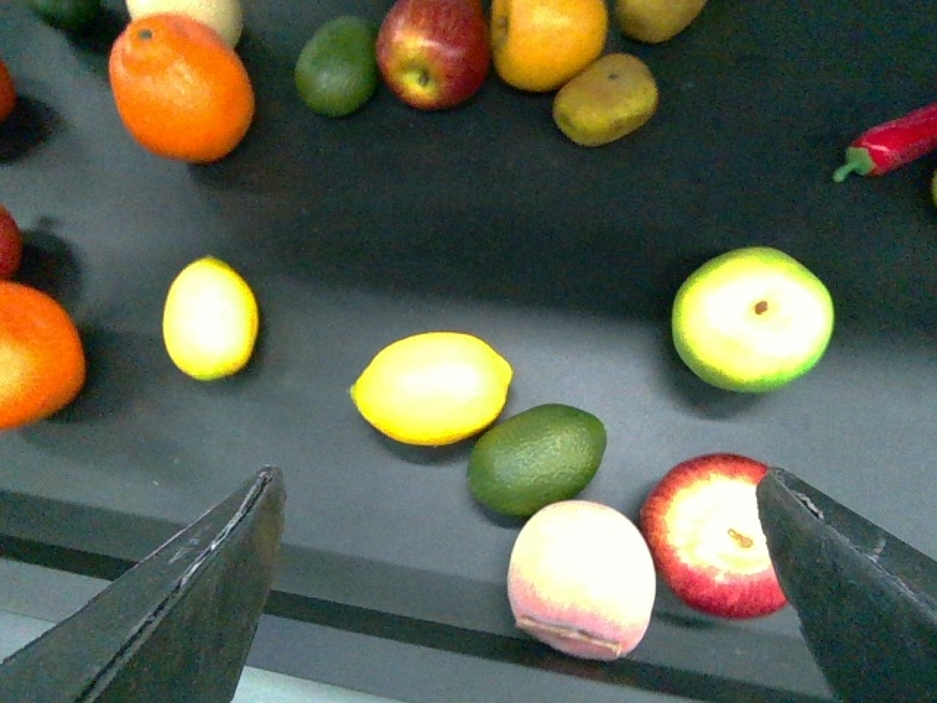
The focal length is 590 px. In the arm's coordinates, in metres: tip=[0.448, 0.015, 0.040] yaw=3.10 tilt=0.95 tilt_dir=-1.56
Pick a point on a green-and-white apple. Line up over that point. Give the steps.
Green-and-white apple: pixel (753, 314)
Going straight down, the gripper lands at: (510, 574)
Error right in the image ≈ 0.131 m
Error up in the image ≈ 0.129 m
Image right, in the arm's axes = (cos(yaw), sin(yaw)) = (cos(3.10), sin(3.10)) = (-0.999, 0.042)
Image up, in the arm's axes = (-sin(yaw), cos(yaw)) = (-0.042, -0.999)
Move = error right · image right + error up · image up = 0.131 · (-0.999, 0.042) + 0.129 · (-0.042, -0.999) = (-0.136, -0.123) m
New position = tip + move = (0.448, 0.015) + (-0.136, -0.123) = (0.312, -0.108) m
Distance to move = √((-0.136)² + (-0.123)²) = 0.183 m
Lined up to begin with (within 0.02 m)? 0.183 ≥ 0.02, so no
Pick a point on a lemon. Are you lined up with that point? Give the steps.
Lemon: pixel (434, 387)
Going straight down, the gripper lands at: (510, 574)
Error right in the image ≈ -0.040 m
Error up in the image ≈ 0.096 m
Image right, in the arm's axes = (cos(yaw), sin(yaw)) = (cos(3.10), sin(3.10)) = (-0.999, 0.042)
Image up, in the arm's axes = (-sin(yaw), cos(yaw)) = (-0.042, -0.999)
Move = error right · image right + error up · image up = -0.040 · (-0.999, 0.042) + 0.096 · (-0.042, -0.999) = (0.036, -0.098) m
New position = tip + move = (0.448, 0.015) + (0.036, -0.098) = (0.484, -0.083) m
Distance to move = √(0.036² + (-0.098)²) = 0.104 m
Lined up (within 0.02 m)? 0.104 ≥ 0.02, so no
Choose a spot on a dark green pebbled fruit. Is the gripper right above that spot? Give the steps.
Dark green pebbled fruit: pixel (337, 65)
Going straight down, the gripper lands at: (510, 574)
Error right in the image ≈ -0.118 m
Error up in the image ≈ 0.343 m
Image right, in the arm's axes = (cos(yaw), sin(yaw)) = (cos(3.10), sin(3.10)) = (-0.999, 0.042)
Image up, in the arm's axes = (-sin(yaw), cos(yaw)) = (-0.042, -0.999)
Move = error right · image right + error up · image up = -0.118 · (-0.999, 0.042) + 0.343 · (-0.042, -0.999) = (0.103, -0.348) m
New position = tip + move = (0.448, 0.015) + (0.103, -0.348) = (0.551, -0.333) m
Distance to move = √(0.103² + (-0.348)²) = 0.363 m
Lined up (within 0.02 m)? 0.363 ≥ 0.02, so no
